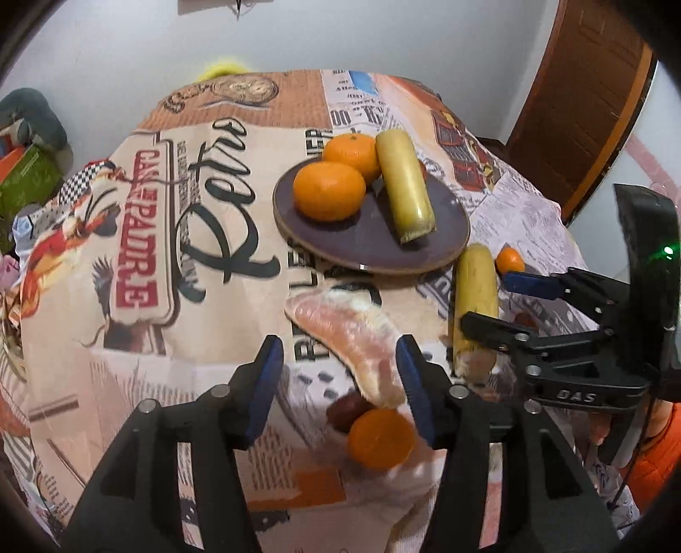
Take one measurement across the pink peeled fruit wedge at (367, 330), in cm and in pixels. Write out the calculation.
Actual size ≈ 4.3 cm
Opposite edges: (338, 358), (385, 314)
Apparent size = √((385 − 338)² + (358 − 314)²) = 64 px
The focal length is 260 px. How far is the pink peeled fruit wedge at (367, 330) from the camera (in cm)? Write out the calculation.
Depth = focal length × actual size / apparent size = 260 × 4.3 / 64 = 17.5 cm
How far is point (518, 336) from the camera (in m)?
0.119
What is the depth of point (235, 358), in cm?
16.2
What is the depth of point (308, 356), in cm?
16.9
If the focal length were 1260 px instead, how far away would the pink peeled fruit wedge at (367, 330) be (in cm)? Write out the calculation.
Depth = focal length × actual size / apparent size = 1260 × 4.3 / 64 = 84.7 cm
